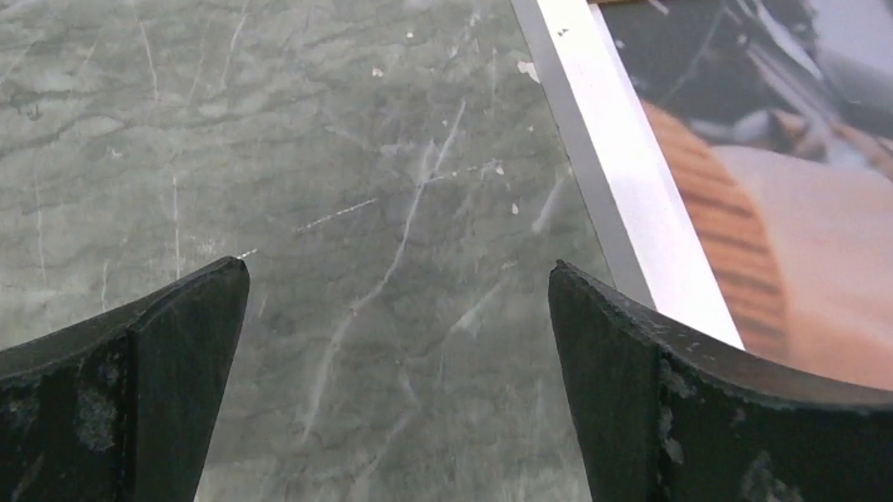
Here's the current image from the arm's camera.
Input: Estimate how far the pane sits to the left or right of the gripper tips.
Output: 160 mm to the right
